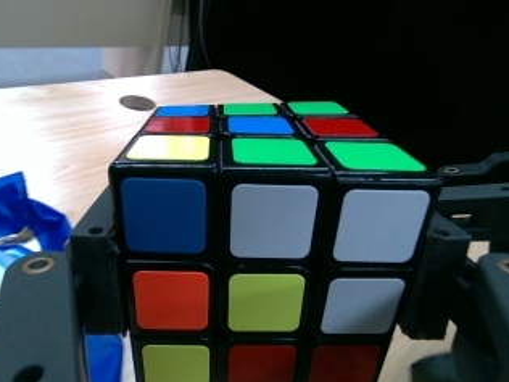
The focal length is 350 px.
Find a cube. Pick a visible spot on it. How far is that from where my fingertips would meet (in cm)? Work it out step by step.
Where the fingertips would meet: at (244, 199), depth ≈ 11.2 cm
Cube: at (271, 242), depth ≈ 6.9 cm
Forward = object depth − fingertip depth = 6.9 − 11.2 = -4.3 cm
Right of the fingertips ≈ 0.2 cm
Down from the fingertips ≈ 0.8 cm
Distance = √(forward² + right² + down²) = √((-4.3)² + 0.2² + 0.8²) = 4.4 cm
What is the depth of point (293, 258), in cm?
7.1
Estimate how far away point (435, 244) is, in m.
0.070
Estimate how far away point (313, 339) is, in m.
0.078
